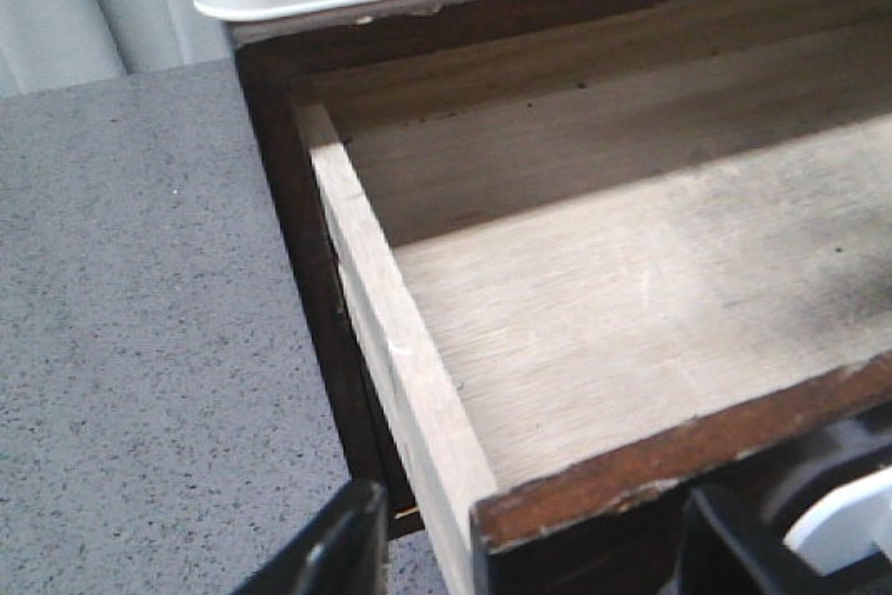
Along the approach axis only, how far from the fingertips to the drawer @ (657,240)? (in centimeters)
The drawer: 17 centimeters.

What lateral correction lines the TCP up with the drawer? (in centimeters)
About 4 centimeters right.

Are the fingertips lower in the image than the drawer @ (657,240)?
Yes.

